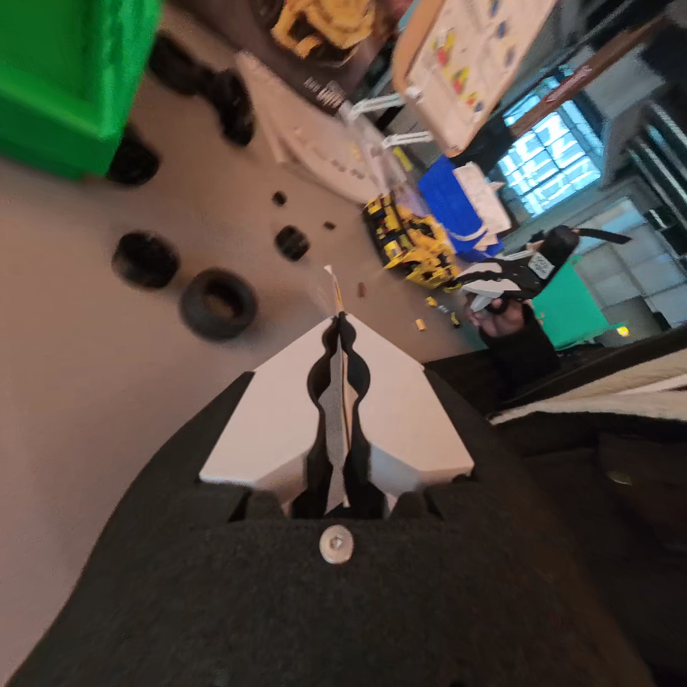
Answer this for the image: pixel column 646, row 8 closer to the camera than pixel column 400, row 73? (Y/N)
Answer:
N
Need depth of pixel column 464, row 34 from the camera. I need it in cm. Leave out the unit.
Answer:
52.7
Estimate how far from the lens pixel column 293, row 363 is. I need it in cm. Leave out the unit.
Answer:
9.9
